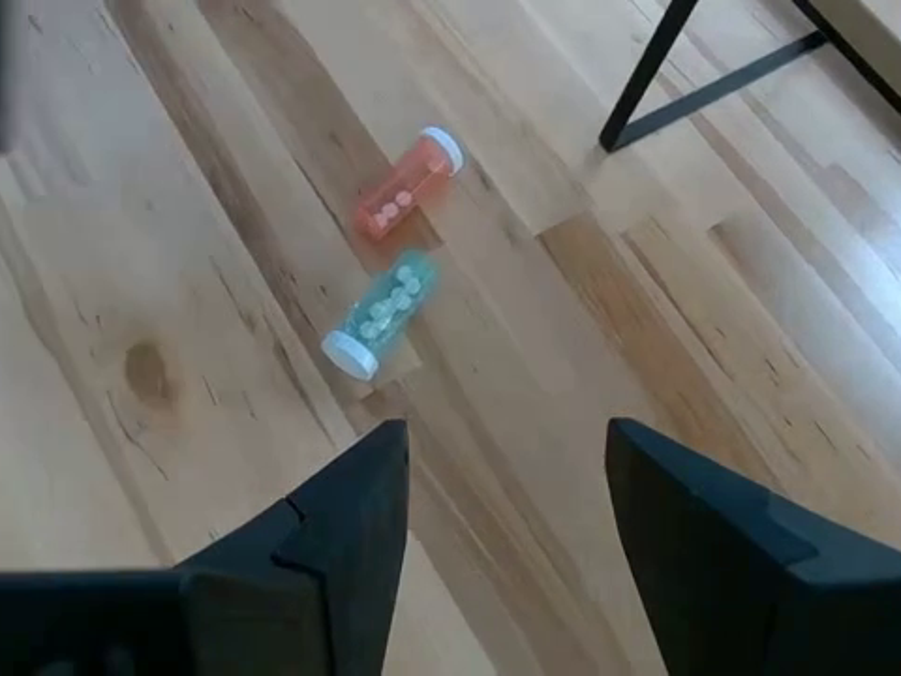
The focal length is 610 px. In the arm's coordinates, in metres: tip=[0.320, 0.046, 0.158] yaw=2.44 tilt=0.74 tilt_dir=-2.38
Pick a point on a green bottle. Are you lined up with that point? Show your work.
Green bottle: at (380, 314)
Spot straight below the gripper: (446, 522)
Gap right in the image ~ -0.033 m
Gap up in the image ~ 0.090 m
Image right, in the arm's axes = (cos(yaw), sin(yaw)) = (cos(2.44), sin(2.44)) = (-0.764, 0.645)
Image up, in the arm's axes = (-sin(yaw), cos(yaw)) = (-0.645, -0.764)
Move = gap right * image right + gap up * image up = -0.033 * (-0.764, 0.645) + 0.090 * (-0.645, -0.764) = (-0.033, -0.090) m
Target = tip + move = (0.320, 0.046) + (-0.033, -0.090) = (0.287, -0.044) m
Distance to move = sqrt((-0.033)**2 + (-0.090)**2) = 0.096 m
Lined up (within 0.02 m)? 0.096 >= 0.02, so no
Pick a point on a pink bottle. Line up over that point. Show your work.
Pink bottle: at (404, 184)
Spot straight below the gripper: (446, 522)
Gap right in the image ~ -0.024 m
Gap up in the image ~ 0.169 m
Image right, in the arm's axes = (cos(yaw), sin(yaw)) = (cos(2.44), sin(2.44)) = (-0.764, 0.645)
Image up, in the arm's axes = (-sin(yaw), cos(yaw)) = (-0.645, -0.764)
Move = gap right * image right + gap up * image up = -0.024 * (-0.764, 0.645) + 0.169 * (-0.645, -0.764) = (-0.091, -0.145) m
Target = tip + move = (0.320, 0.046) + (-0.091, -0.145) = (0.229, -0.099) m
Distance to move = sqrt((-0.091)**2 + (-0.145)**2) = 0.171 m
Lined up already (within 0.02 m)? 0.171 >= 0.02, so no
